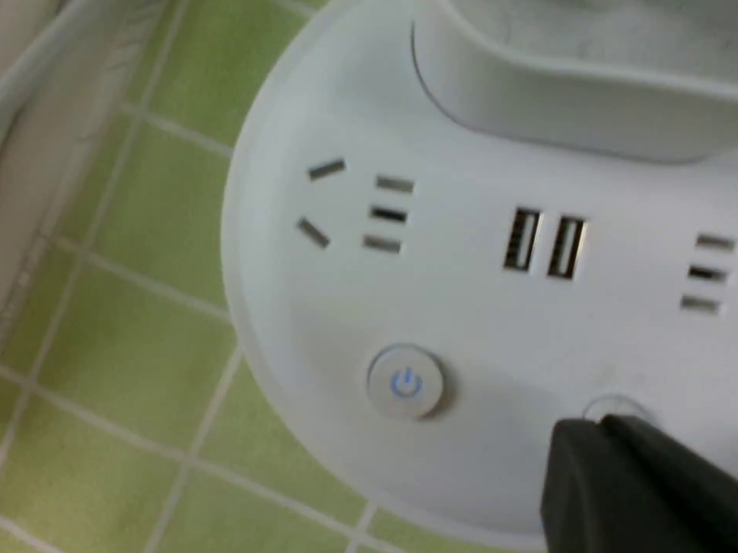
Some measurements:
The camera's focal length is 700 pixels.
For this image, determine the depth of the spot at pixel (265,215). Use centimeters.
14.8cm.
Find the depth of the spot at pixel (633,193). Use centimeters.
14.4cm.
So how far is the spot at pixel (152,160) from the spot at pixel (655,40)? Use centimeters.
11.8cm.
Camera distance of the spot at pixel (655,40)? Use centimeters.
14.5cm.
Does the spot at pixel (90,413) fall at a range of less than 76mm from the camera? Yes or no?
No.
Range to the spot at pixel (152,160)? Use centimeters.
17.6cm.
